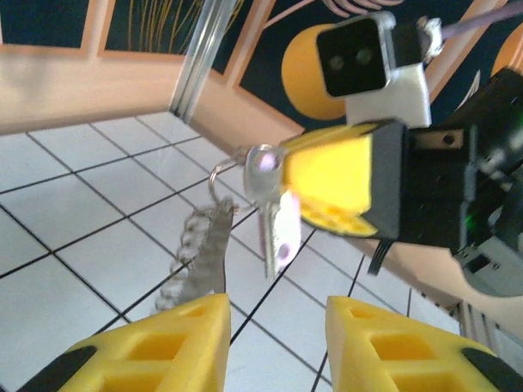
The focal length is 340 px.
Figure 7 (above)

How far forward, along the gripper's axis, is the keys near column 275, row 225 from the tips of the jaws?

0.045m.

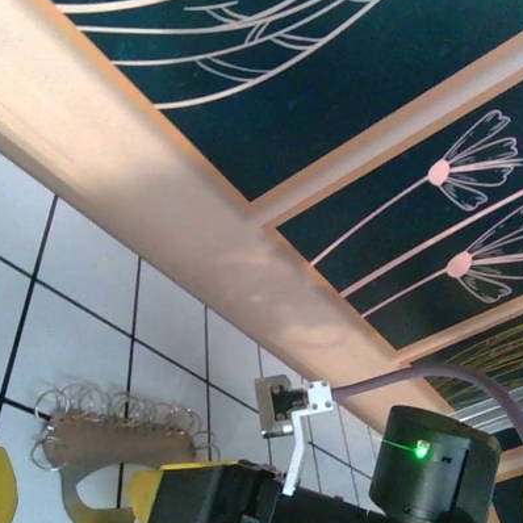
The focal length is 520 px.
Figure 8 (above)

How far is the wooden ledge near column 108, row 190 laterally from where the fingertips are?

0.147m left.

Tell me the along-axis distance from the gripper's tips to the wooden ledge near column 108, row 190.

0.400m.

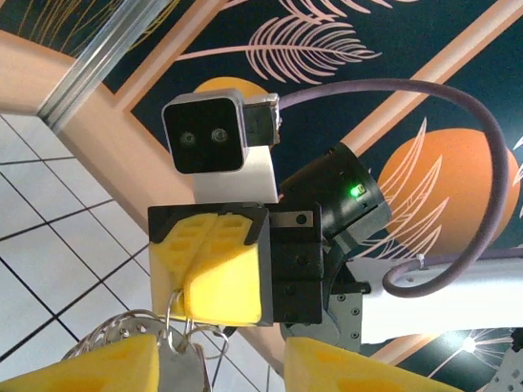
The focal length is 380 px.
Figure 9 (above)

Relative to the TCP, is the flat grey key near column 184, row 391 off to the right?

No.

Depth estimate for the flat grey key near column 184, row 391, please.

0.140m.

